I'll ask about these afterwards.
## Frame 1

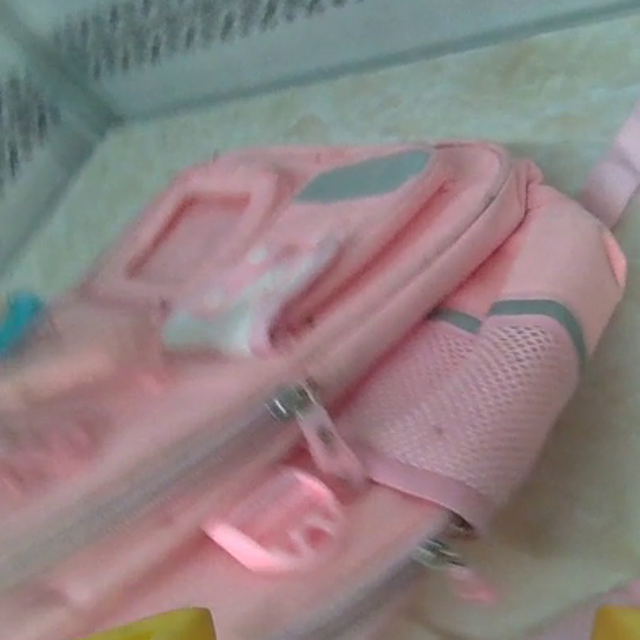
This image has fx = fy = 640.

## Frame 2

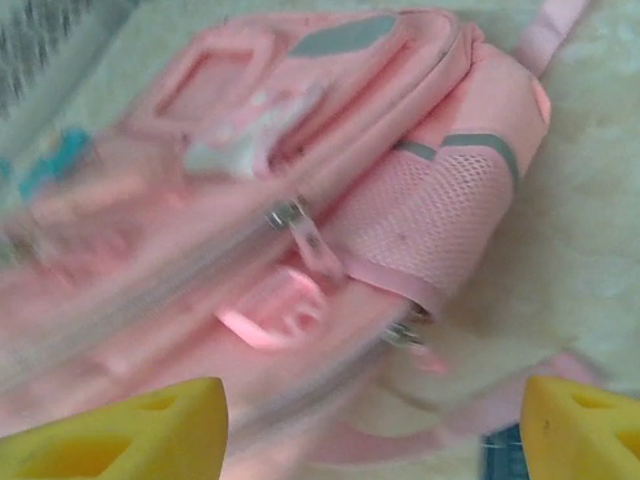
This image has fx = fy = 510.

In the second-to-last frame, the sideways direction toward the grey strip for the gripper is right.
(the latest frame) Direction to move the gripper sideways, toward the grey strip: right.
